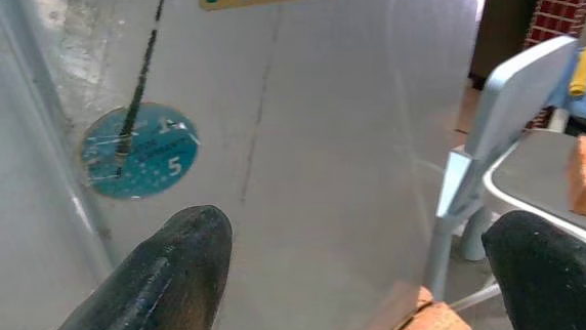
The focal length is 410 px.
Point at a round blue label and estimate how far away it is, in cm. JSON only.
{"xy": [135, 152], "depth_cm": 26.0}
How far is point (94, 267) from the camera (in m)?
0.288
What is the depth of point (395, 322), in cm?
73.1
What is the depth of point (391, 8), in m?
0.356
